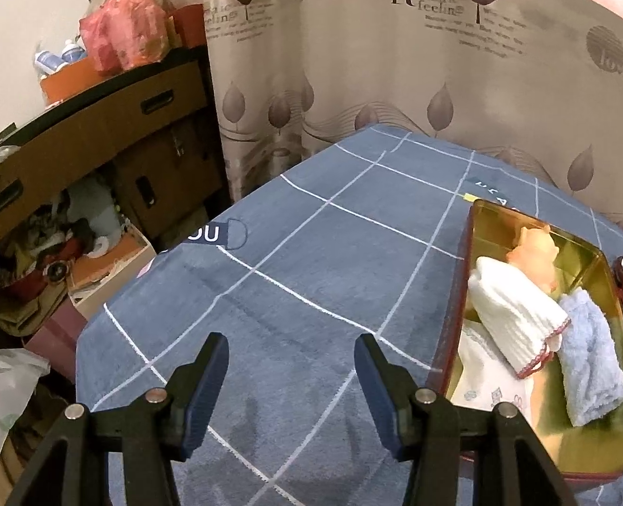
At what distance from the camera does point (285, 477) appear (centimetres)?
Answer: I'd estimate 13.1 centimetres.
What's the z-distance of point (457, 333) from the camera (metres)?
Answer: That's 0.151 metres.
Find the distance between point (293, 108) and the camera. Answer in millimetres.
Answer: 636 millimetres or so.
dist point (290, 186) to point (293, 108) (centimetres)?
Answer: I get 39.6 centimetres.
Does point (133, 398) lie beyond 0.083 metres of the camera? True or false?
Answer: True
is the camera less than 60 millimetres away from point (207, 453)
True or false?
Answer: False
